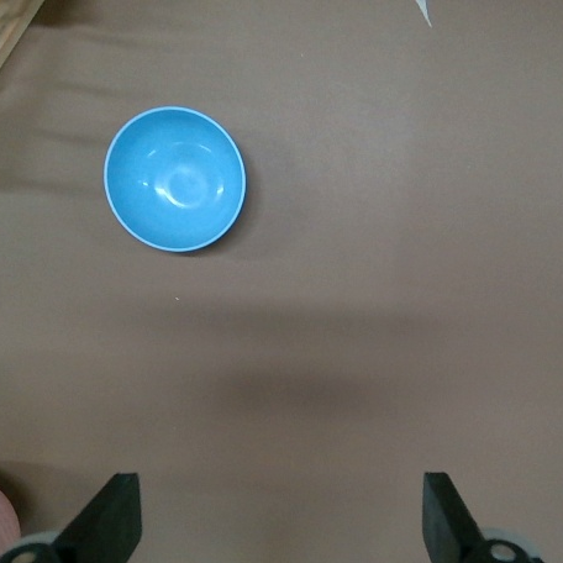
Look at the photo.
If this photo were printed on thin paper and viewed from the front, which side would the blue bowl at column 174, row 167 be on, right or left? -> left
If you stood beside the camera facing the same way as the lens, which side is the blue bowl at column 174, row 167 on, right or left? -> left
